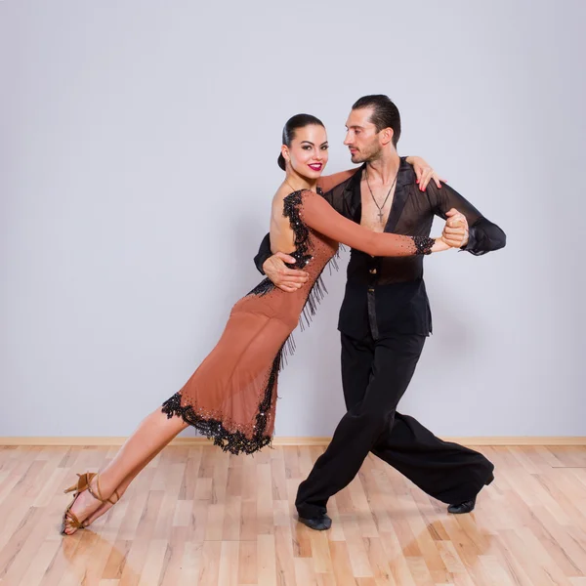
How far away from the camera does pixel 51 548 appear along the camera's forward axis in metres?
3.44

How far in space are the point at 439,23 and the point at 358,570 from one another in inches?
101

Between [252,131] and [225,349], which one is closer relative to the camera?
[225,349]

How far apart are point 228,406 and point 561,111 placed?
7.35 ft

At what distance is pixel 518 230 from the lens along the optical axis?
15.1 ft

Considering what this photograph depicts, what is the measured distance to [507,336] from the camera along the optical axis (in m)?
4.71

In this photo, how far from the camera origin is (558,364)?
4.75 metres

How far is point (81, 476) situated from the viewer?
364 centimetres

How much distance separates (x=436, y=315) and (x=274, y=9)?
165 centimetres

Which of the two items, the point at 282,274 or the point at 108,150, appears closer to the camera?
the point at 282,274

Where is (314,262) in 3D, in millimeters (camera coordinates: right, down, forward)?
(82, -114, 3553)

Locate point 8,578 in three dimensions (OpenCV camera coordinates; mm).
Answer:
(-956, 959, 3209)

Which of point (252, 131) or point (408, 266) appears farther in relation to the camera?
point (252, 131)

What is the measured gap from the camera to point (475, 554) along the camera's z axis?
343 cm

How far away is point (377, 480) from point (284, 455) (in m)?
0.55

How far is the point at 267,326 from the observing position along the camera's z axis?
3.53 m

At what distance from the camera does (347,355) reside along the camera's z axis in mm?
3758

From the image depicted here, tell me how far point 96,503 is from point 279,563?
0.74 metres

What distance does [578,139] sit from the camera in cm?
458

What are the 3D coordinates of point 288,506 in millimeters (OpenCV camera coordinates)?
(-18, 872, 3906)

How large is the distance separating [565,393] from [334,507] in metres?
1.53
